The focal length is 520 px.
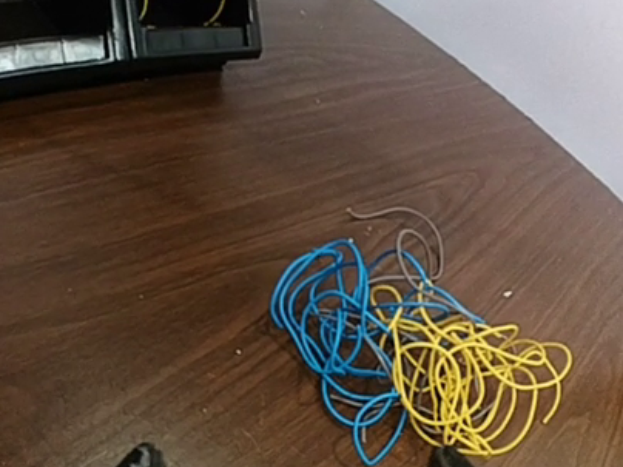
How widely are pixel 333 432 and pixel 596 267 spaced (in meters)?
0.334

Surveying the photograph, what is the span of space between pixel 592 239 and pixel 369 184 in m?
0.266

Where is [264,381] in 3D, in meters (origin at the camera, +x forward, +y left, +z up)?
(0.230, 0.021, -0.068)

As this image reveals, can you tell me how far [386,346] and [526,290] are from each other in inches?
6.96

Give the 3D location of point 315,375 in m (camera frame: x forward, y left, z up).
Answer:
(0.244, -0.002, -0.068)

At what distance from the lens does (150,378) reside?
20.8cm

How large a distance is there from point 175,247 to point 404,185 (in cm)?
20.0

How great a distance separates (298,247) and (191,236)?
64mm

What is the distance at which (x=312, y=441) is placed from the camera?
8.57 inches

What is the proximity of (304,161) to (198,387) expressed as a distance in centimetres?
19.7

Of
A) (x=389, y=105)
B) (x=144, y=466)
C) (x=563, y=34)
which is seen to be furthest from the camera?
(x=563, y=34)

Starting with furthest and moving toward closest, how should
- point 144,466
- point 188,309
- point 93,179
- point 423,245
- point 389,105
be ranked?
1. point 389,105
2. point 423,245
3. point 93,179
4. point 188,309
5. point 144,466

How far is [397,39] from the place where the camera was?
655 millimetres

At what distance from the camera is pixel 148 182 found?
0.289 m

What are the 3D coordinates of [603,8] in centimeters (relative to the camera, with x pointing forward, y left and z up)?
(57.5, -39.6, 29.4)

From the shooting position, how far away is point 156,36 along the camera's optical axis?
0.325 m

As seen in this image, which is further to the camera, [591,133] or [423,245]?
[591,133]

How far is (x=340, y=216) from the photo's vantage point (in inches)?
13.29

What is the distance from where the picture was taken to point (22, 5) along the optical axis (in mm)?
362

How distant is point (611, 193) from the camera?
23.38 inches

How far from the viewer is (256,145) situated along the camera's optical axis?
356 mm

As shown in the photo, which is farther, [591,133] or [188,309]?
[591,133]
